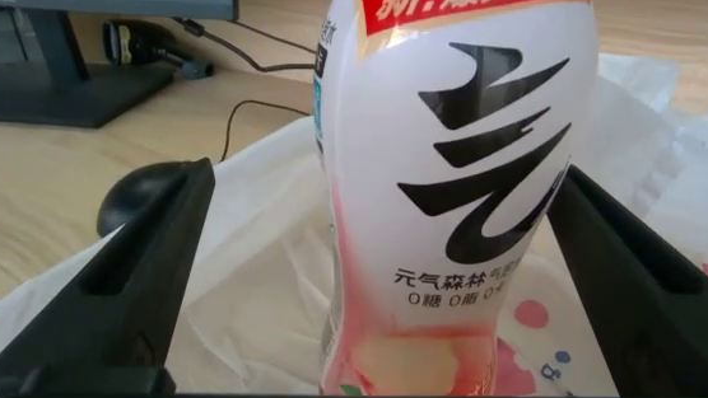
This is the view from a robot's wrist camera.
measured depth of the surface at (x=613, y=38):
37 centimetres
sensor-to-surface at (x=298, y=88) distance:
51 centimetres
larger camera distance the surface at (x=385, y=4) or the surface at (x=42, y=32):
the surface at (x=42, y=32)
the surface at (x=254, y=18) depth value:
53 centimetres
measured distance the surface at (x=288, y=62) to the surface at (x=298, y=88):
5 centimetres
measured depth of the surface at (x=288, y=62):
54 centimetres
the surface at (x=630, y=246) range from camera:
9 centimetres
